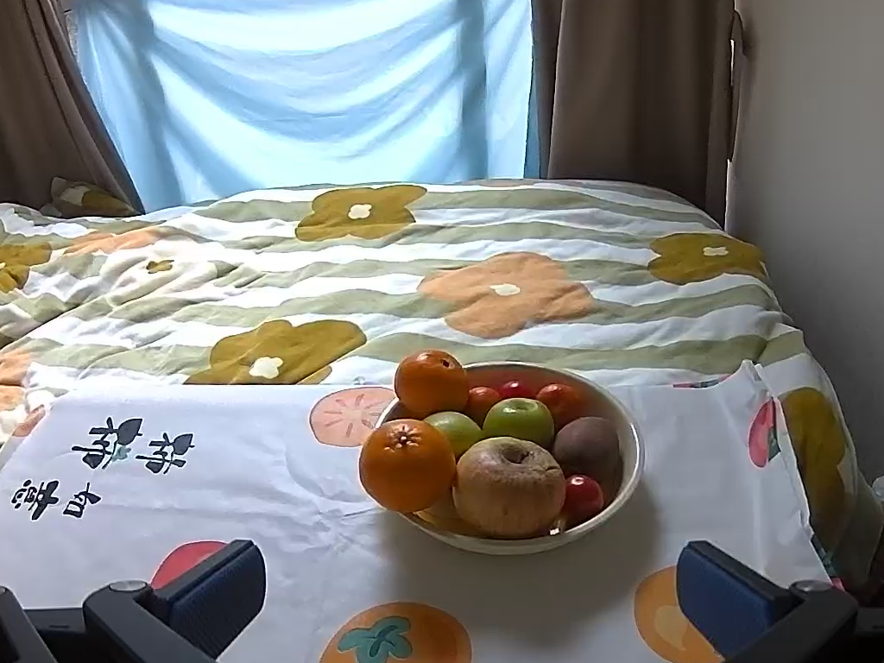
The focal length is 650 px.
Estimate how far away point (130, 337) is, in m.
1.059
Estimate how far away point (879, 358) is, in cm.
95.1
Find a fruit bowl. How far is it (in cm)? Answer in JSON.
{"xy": [618, 417], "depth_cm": 49.5}
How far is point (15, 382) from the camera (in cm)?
97.3
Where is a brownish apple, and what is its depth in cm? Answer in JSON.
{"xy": [510, 488], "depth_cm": 39.3}
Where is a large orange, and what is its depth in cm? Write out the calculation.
Pixel: (408, 466)
Opposite edges: (360, 456), (455, 476)
Span in pixels = sqrt((455 - 360)^2 + (476 - 456)^2) = 97 px
Actual span: about 6.3 cm
Depth = focal length * actual span / span in pixels = 650 * 6.3 / 97 = 42.2 cm
